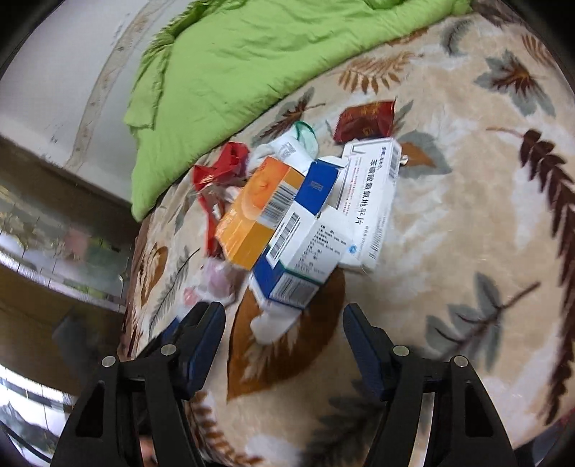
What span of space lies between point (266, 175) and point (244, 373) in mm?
189

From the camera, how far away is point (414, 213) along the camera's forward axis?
0.473 feet

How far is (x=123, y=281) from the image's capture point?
2.752ft

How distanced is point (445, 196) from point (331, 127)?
16.9cm

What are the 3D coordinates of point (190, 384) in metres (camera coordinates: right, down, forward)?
(-0.033, 0.048, 0.061)

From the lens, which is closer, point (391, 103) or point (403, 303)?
point (403, 303)

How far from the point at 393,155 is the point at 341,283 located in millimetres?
110

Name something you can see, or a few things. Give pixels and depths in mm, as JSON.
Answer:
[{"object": "white medicine box", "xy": [370, 201], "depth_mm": 150}, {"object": "blue-and-white box", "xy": [298, 266], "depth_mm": 150}, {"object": "orange box", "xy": [259, 216], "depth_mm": 191}, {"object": "dark red wrapper", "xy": [367, 119], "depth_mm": 176}]

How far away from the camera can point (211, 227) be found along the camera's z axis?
228 millimetres

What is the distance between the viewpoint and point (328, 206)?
146mm

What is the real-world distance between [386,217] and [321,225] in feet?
0.196

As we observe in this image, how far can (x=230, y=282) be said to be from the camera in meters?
0.218

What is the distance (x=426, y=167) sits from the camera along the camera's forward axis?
5.79 inches

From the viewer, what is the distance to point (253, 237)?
19.9cm

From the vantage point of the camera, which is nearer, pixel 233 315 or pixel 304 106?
pixel 233 315

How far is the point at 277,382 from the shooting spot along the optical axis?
6.30 inches

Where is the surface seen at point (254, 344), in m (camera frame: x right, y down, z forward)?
(-0.027, 0.089, 0.192)

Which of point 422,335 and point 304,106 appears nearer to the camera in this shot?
point 422,335
